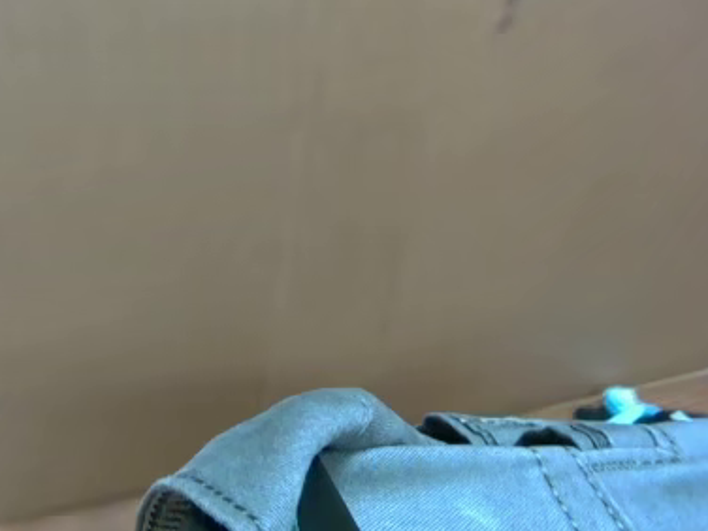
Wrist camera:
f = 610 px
[INFO] point <17, 339>/point <563, 208> farther from lens: Point <563, 208>.
